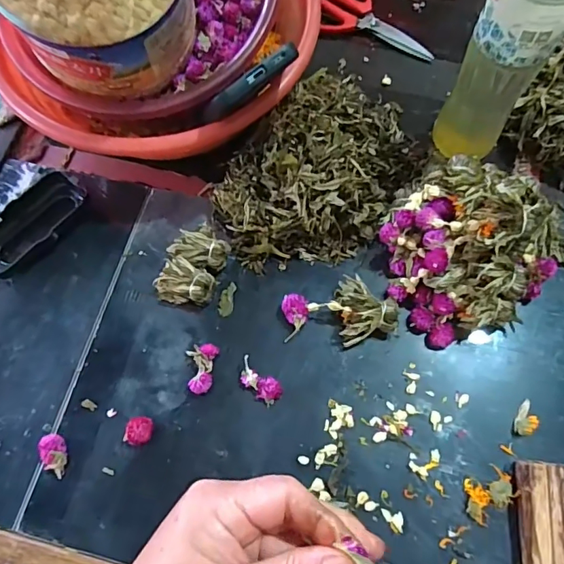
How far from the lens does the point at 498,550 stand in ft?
1.151

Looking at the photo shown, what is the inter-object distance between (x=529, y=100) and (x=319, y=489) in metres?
0.402

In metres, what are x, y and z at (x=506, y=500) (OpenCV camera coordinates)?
(0.165, 0.161, 0.356)

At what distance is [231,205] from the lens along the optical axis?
1.414 ft

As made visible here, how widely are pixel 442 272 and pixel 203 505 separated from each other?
0.254 metres

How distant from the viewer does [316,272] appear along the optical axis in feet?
1.431

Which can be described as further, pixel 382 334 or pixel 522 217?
pixel 382 334

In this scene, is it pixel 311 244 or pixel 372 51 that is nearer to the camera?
pixel 311 244

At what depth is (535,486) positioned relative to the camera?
0.342m

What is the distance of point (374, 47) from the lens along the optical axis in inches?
20.99

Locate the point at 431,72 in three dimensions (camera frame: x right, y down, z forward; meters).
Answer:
(0.164, -0.231, 0.521)

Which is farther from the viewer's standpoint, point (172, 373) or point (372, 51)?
point (372, 51)

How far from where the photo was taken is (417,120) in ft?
1.652

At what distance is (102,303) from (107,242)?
0.064 meters

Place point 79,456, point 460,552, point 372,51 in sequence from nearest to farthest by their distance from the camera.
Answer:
point 460,552, point 79,456, point 372,51

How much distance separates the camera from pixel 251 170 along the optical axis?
17.86 inches

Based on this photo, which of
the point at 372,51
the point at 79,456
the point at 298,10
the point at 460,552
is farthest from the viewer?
the point at 372,51

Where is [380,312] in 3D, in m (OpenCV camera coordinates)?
(0.080, 0.025, 0.393)

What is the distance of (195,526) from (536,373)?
0.308 metres

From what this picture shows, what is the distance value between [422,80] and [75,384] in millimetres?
465

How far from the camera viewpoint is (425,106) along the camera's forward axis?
50.9 cm

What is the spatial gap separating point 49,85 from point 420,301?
0.372 m

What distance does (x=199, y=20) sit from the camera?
1.429ft
